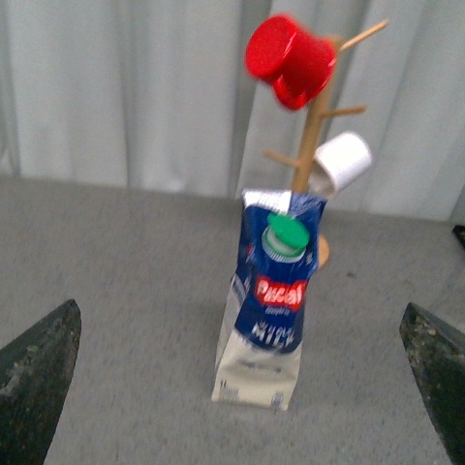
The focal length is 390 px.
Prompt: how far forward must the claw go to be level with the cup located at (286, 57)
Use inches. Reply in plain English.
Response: Around 13.1 in to go.

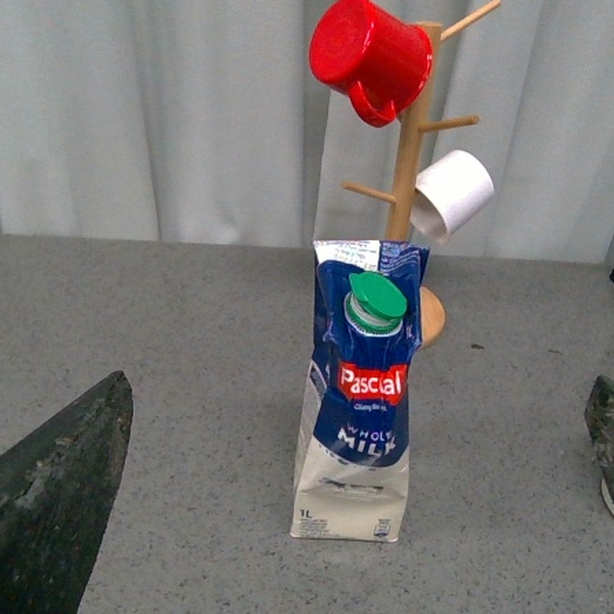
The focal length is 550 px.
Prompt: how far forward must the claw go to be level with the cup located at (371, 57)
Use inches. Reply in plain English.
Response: Around 13.4 in to go.

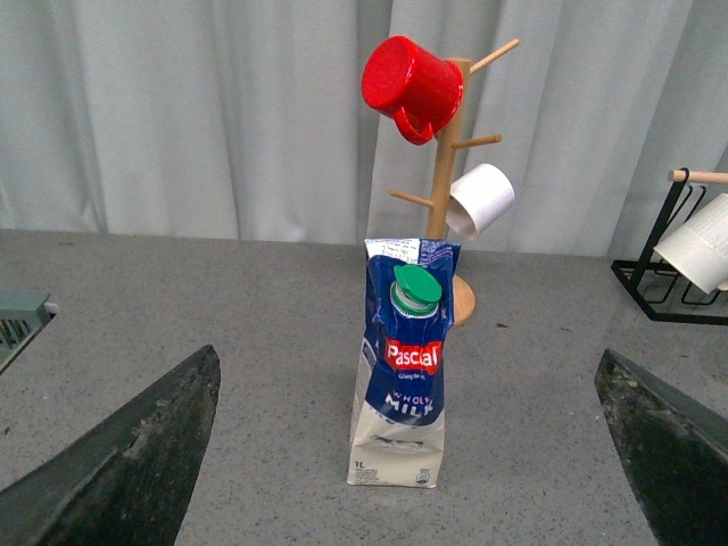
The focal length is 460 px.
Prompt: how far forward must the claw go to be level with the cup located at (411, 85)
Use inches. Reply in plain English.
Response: Around 13.4 in to go.

